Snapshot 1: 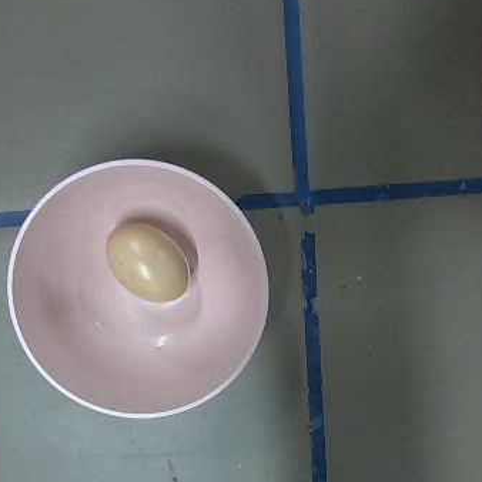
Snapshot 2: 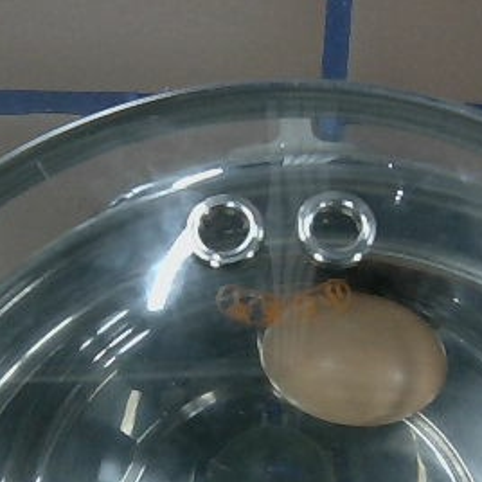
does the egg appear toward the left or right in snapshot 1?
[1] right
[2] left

2

